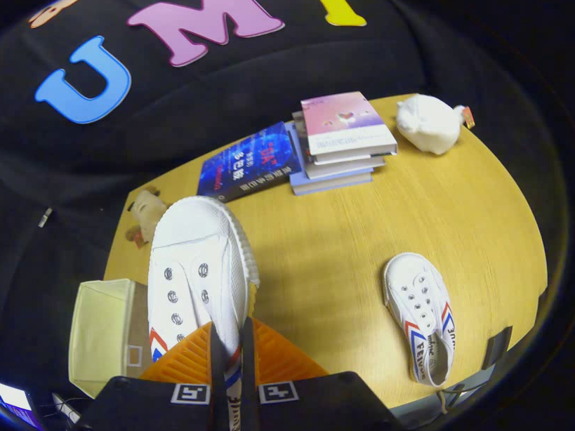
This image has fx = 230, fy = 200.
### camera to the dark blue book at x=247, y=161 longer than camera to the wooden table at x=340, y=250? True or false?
True.

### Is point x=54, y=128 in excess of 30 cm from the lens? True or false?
True.

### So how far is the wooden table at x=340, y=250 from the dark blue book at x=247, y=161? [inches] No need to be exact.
12 in.

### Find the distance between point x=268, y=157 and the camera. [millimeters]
482 mm.

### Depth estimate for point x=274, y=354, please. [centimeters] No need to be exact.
9 cm.

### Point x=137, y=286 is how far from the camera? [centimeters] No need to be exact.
27 cm.

